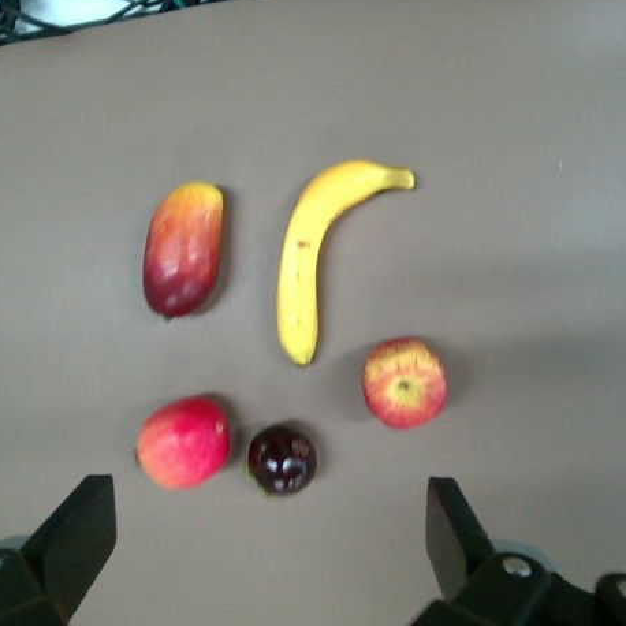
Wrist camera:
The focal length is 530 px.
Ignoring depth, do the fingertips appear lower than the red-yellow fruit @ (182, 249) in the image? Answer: yes
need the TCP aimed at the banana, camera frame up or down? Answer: up
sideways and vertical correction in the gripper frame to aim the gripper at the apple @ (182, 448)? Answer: left: 9.1 cm; down: 8.3 cm
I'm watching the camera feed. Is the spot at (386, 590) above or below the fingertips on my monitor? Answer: below
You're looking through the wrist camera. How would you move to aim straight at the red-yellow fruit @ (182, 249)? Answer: left: 9.2 cm; up: 8.3 cm
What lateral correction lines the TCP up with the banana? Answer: right: 4.6 cm
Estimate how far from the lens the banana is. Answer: 44.6 cm
